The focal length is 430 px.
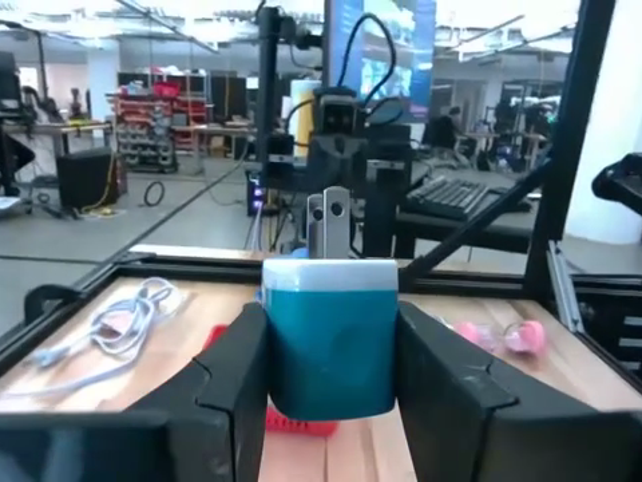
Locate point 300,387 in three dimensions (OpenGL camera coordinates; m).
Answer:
(-0.004, -0.030, -0.088)

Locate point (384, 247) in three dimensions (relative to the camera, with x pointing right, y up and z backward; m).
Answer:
(0.152, -0.015, -1.065)

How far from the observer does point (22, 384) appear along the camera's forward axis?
43.5cm

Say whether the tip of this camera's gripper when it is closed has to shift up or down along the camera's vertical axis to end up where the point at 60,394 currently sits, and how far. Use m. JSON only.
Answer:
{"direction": "down", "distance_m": 0.139}

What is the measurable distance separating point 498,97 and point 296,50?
4.385m

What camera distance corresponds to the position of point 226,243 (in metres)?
3.458

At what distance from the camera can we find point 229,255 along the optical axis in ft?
2.759

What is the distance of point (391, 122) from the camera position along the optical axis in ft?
4.135

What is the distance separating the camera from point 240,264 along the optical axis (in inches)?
30.75

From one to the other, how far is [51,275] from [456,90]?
4.341m

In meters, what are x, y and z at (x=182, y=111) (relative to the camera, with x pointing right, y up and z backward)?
(-1.655, 1.538, -5.065)

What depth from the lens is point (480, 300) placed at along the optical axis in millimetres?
735

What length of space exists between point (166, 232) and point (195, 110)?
6.833ft

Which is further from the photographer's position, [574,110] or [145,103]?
[145,103]

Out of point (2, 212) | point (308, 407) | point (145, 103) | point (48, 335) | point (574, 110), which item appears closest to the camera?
point (308, 407)

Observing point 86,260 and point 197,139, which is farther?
point 197,139

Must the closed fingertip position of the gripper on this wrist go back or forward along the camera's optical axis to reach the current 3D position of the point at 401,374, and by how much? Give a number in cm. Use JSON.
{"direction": "back", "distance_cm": 1.8}

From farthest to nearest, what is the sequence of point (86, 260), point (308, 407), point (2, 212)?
1. point (2, 212)
2. point (86, 260)
3. point (308, 407)

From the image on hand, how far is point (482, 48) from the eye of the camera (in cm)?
471.2

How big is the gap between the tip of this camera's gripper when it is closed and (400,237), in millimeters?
981

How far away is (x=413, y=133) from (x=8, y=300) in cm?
237.1

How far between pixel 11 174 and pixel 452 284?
14.707 ft

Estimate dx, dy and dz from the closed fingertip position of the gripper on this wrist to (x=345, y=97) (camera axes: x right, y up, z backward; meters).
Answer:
(0.029, 0.209, -0.465)

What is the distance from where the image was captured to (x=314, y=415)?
0.089 m

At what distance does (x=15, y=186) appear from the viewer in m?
3.914

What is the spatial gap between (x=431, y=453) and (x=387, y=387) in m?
0.016

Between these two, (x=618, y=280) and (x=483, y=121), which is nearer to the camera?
(x=618, y=280)
